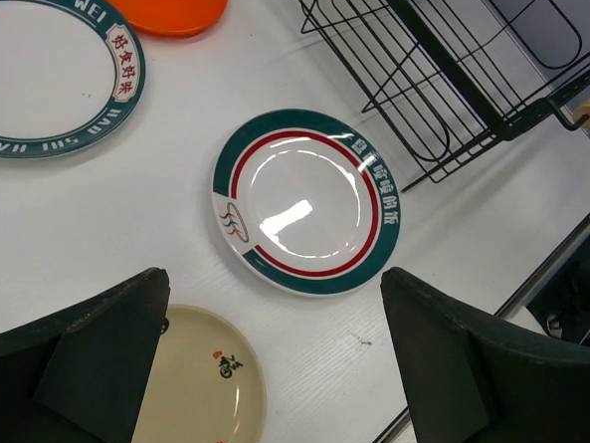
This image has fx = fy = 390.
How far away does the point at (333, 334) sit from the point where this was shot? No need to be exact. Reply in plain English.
Roughly 14 in.
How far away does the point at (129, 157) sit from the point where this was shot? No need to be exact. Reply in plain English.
Roughly 14 in.
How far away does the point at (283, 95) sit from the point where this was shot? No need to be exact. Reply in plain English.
Roughly 17 in.
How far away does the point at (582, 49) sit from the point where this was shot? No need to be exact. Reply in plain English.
Roughly 21 in.
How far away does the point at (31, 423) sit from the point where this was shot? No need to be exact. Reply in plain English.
Roughly 3 in.
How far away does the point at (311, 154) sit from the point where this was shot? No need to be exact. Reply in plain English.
Roughly 16 in.
